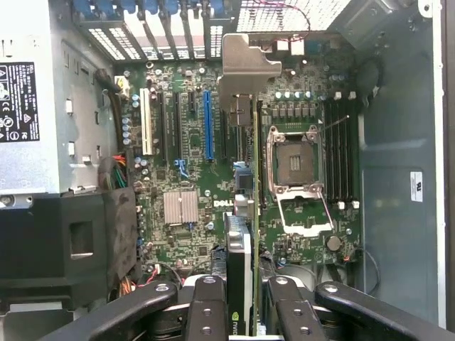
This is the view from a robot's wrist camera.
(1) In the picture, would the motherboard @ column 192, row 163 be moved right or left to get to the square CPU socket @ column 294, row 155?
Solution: Right
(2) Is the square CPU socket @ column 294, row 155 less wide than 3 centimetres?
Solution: No
